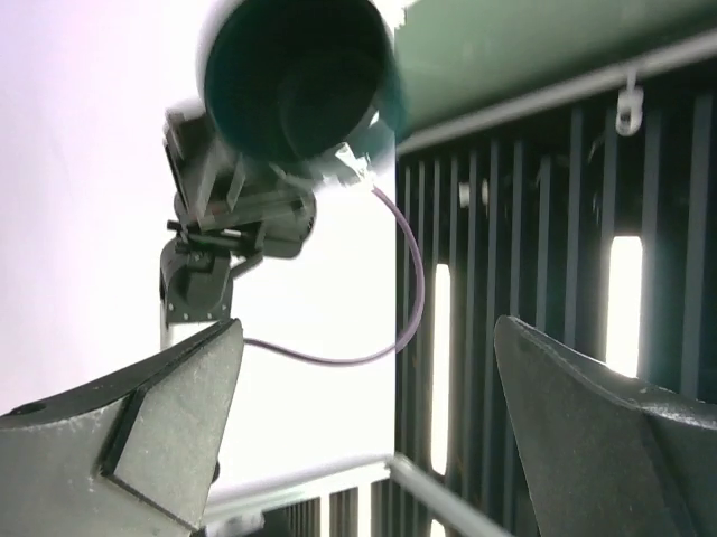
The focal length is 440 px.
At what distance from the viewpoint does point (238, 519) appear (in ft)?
2.985

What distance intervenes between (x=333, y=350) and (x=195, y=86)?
1.870ft

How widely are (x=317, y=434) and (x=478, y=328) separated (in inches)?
63.06

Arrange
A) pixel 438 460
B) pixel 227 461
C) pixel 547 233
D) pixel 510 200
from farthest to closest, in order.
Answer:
pixel 438 460
pixel 510 200
pixel 547 233
pixel 227 461

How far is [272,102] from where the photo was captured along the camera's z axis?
0.720 feet

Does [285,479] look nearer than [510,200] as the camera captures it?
Yes

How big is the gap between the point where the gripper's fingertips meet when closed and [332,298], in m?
0.772

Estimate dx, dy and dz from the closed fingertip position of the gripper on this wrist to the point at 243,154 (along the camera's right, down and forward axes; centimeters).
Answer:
(-6.0, -7.5, 6.3)

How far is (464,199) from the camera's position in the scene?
2.459 metres

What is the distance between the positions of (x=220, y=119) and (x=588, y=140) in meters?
1.877

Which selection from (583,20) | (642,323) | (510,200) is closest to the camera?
(583,20)

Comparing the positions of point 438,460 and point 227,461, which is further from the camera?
point 438,460

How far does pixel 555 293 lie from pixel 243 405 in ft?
5.251

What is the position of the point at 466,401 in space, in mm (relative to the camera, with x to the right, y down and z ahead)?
(565, 728, 2409)

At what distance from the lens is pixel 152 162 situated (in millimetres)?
743

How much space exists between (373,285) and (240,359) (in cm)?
82.0

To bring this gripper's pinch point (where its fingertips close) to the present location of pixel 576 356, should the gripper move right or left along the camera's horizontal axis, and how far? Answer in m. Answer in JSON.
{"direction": "right", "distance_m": 0.050}

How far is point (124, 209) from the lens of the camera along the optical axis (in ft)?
2.383

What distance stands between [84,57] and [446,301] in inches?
84.13

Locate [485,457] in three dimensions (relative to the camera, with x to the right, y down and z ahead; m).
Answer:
(0.633, 0.981, 2.270)

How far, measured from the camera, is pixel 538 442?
0.360 ft

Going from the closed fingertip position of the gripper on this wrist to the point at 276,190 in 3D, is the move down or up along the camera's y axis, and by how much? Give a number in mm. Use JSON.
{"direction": "up", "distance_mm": 74}

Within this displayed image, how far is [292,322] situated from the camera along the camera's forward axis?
879 millimetres

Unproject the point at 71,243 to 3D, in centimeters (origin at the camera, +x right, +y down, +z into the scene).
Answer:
(-46.8, -4.1, 69.2)

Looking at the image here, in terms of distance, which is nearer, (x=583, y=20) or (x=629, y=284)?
(x=583, y=20)

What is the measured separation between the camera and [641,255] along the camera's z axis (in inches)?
63.70

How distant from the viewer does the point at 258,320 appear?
846mm
